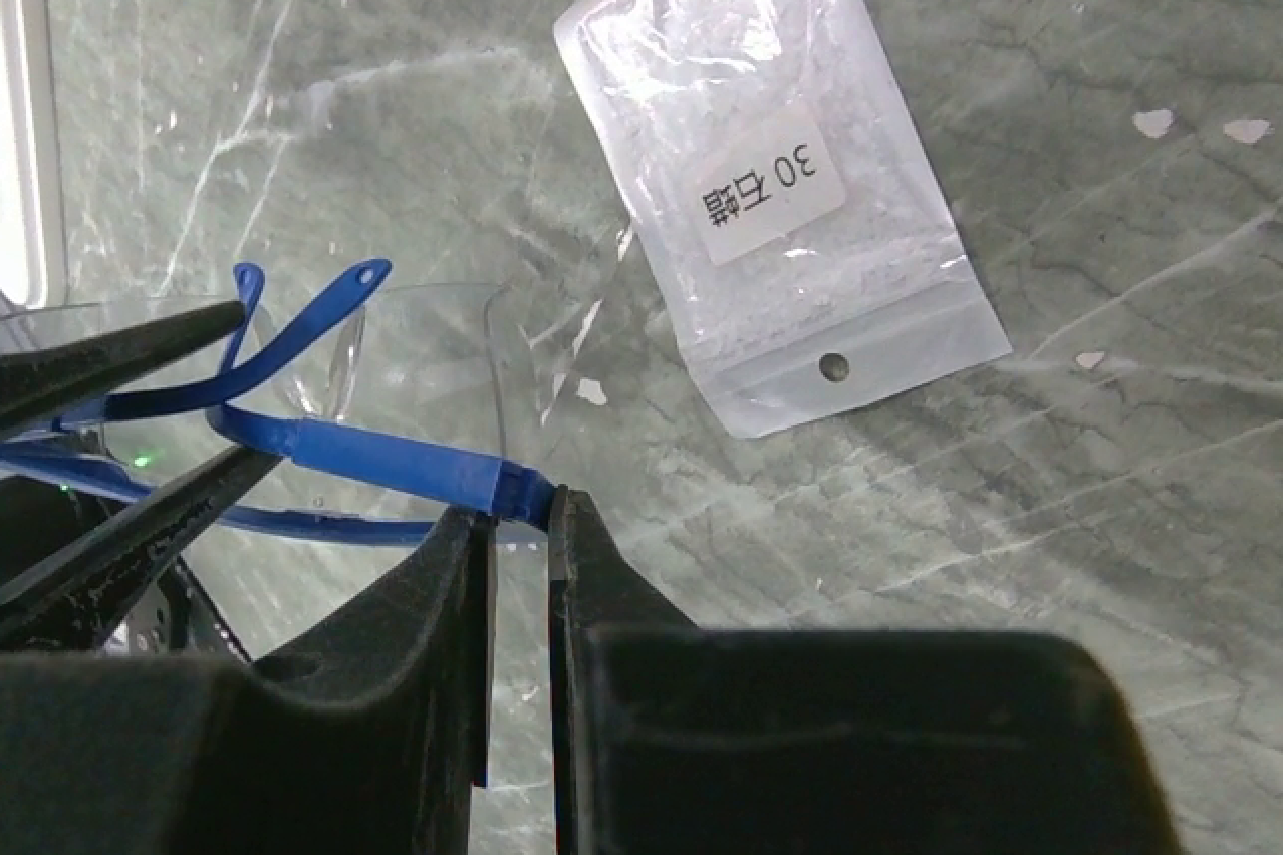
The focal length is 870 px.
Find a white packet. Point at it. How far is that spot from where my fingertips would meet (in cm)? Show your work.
Where the fingertips would meet: pixel (534, 505), depth ≈ 14.9 cm
White packet: pixel (719, 49), depth ≈ 16.1 cm
Forward = object depth − fingertip depth = 16.1 − 14.9 = 1.2 cm
Right of the fingertips ≈ 3.4 cm
Down from the fingertips ≈ -8.3 cm
Straight-line distance = √(forward² + right² + down²) = √(1.2² + 3.4² + (-8.3)²) = 9.0 cm
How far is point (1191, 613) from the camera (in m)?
0.14
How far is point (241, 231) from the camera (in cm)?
30.0
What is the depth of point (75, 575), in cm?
13.5
